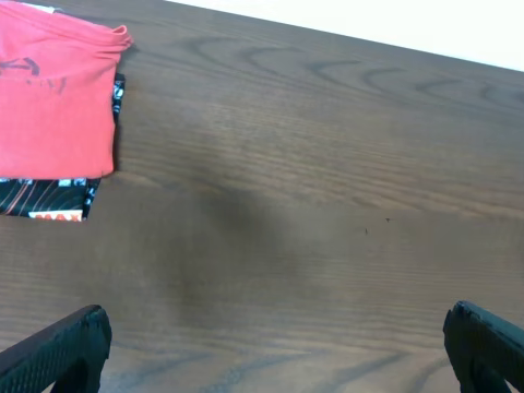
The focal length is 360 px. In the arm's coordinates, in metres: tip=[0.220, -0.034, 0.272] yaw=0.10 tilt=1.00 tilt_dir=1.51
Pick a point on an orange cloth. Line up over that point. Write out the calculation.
Orange cloth: pixel (22, 61)
Where the gripper would land: (203, 377)
Error right in the image ~ -0.234 m
Error up in the image ~ 0.298 m
Image right, in the arm's axes = (cos(yaw), sin(yaw)) = (cos(0.10), sin(0.10)) = (0.995, 0.100)
Image up, in the arm's axes = (-sin(yaw), cos(yaw)) = (-0.100, 0.995)
Move = error right * image right + error up * image up = -0.234 * (0.995, 0.100) + 0.298 * (-0.100, 0.995) = (-0.263, 0.273) m
Goal = tip + move = (0.220, -0.034) + (-0.263, 0.273) = (-0.043, 0.239) m
Distance to move = sqrt((-0.263)**2 + 0.273**2) = 0.379 m
Already lined up (within 0.02 m)? 0.379 >= 0.02, so no
